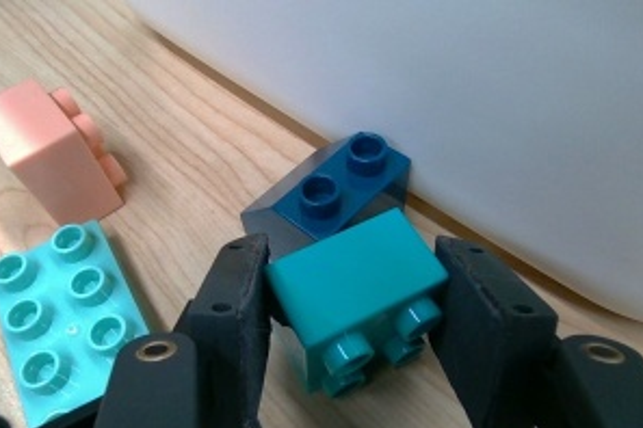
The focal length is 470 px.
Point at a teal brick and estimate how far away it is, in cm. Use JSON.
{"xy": [70, 316], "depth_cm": 11.6}
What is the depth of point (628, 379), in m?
0.063
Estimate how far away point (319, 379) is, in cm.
8.5
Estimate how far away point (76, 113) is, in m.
0.135
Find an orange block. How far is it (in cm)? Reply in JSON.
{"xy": [44, 135], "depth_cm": 12.1}
